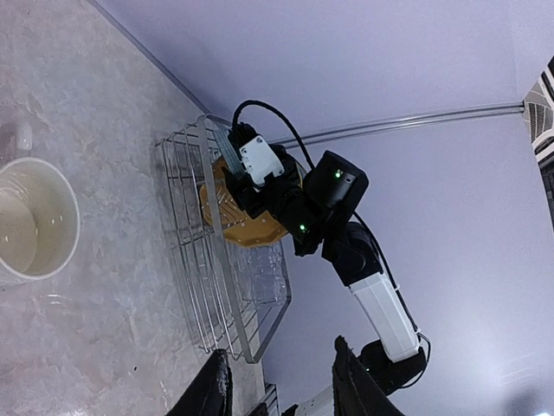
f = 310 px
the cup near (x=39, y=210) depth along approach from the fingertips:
13.9 cm
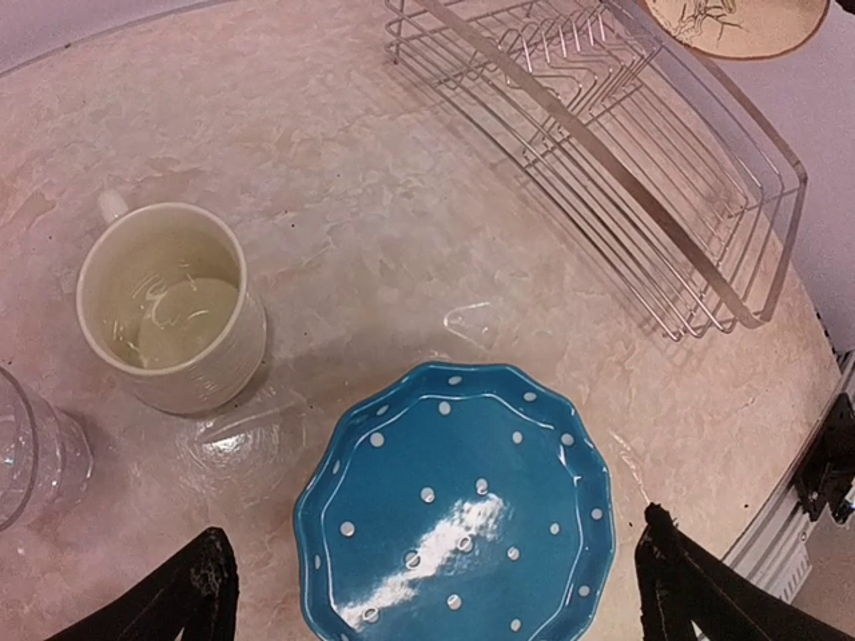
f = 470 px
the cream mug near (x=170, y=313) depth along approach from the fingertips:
18.4 cm
